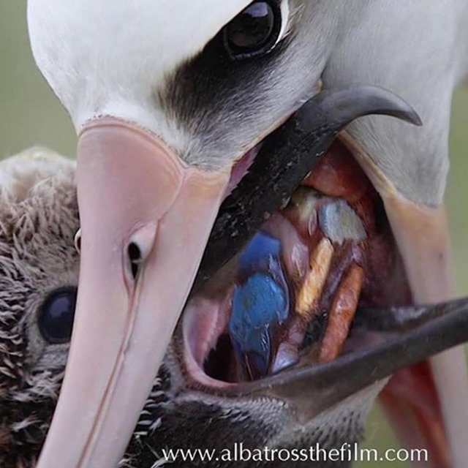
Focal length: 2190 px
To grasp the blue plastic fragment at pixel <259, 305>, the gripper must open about 17 mm.
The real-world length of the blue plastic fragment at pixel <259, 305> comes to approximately 43 mm.
